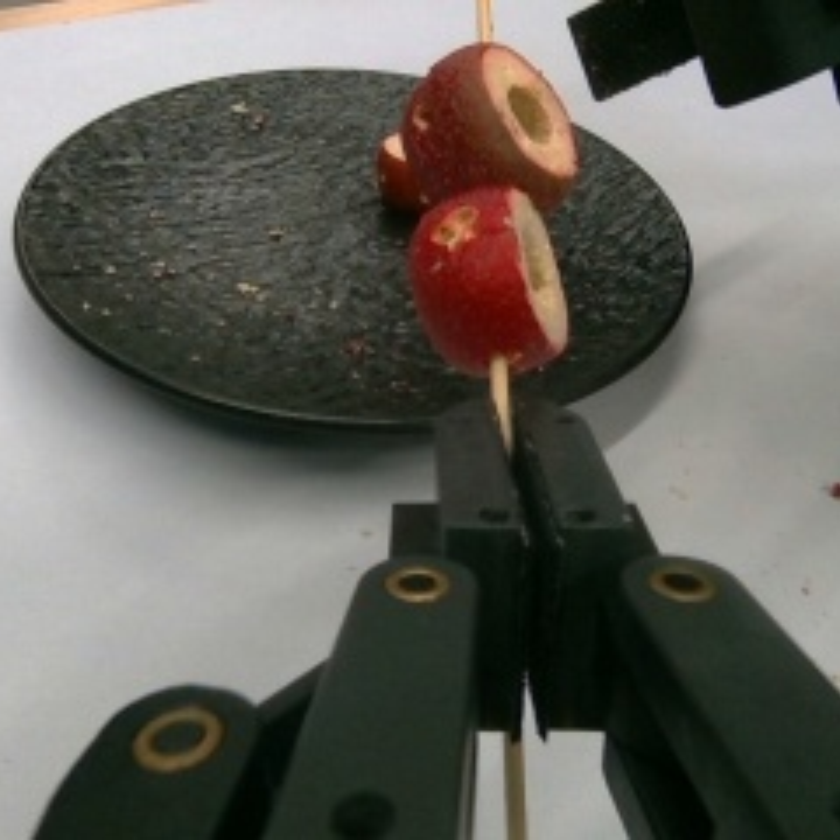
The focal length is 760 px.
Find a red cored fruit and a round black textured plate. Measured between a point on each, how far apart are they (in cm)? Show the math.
Red cored fruit: at (484, 274), depth ≈ 10.1 cm
Round black textured plate: at (211, 243), depth ≈ 23.8 cm
Difference across the image ≈ 8.4 cm
Depth difference = 23.8 − 10.1 = 13.7 cm
Total distance = √(difference across the image² + depth difference²) = √(8.4² + 13.7²) = 16.1 cm
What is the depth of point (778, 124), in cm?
38.2
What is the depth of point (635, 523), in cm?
8.2
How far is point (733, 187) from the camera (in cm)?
32.8
